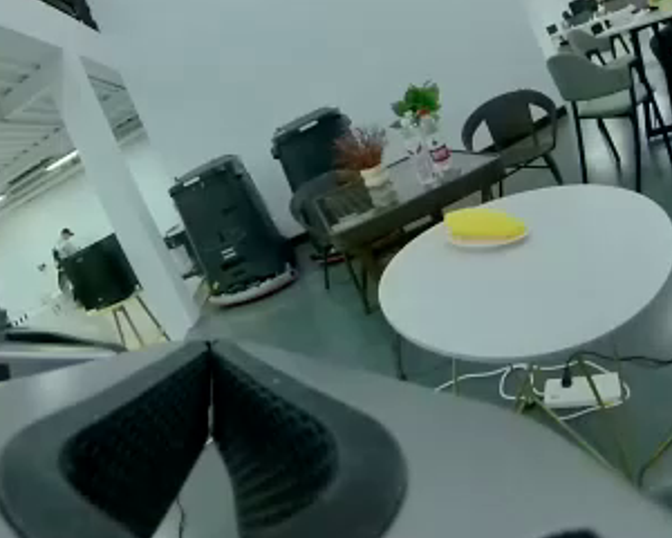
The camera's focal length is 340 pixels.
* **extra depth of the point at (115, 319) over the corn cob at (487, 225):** 1.7 m
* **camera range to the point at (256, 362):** 0.1 m
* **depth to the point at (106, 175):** 1.9 m
